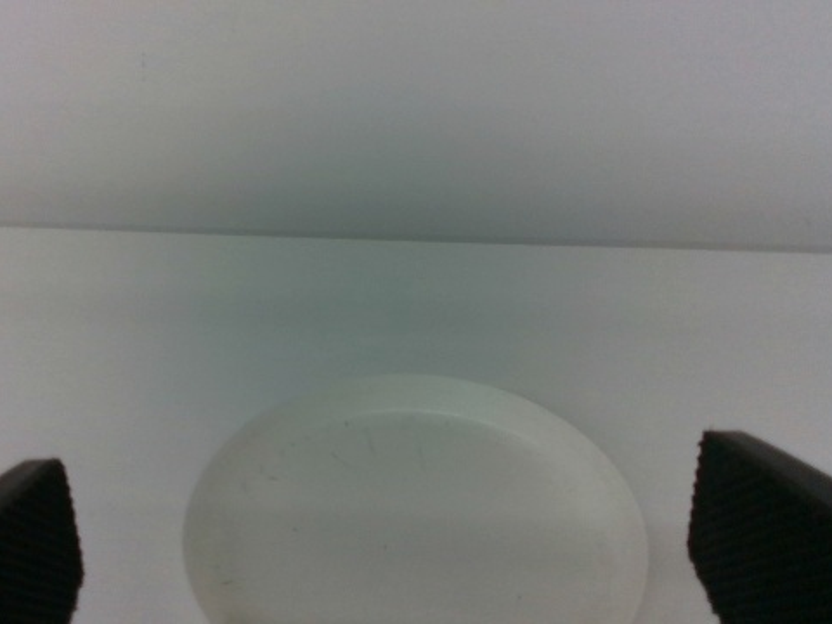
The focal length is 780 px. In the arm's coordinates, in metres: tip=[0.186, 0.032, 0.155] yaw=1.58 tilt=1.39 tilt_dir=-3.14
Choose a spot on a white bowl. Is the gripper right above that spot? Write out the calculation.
White bowl: at (413, 505)
Spot straight below the gripper: below the image
Offset right in the image: about 0.025 m
Offset up in the image: about 0.169 m
Image right, in the arm's axes = (cos(yaw), sin(yaw)) = (cos(1.58), sin(1.58)) = (-0.009, 1.000)
Image up, in the arm's axes = (-sin(yaw), cos(yaw)) = (-1.000, -0.009)
Move = offset right * image right + offset up * image up = 0.025 * (-0.009, 1.000) + 0.169 * (-1.000, -0.009) = (-0.169, 0.023) m
Target = tip + move = (0.186, 0.032) + (-0.169, 0.023) = (0.017, 0.055) m
Distance to move = sqrt((-0.169)^2 + 0.023^2) = 0.171 m
Lined up (within 0.02 m)? 0.171 >= 0.02, so no
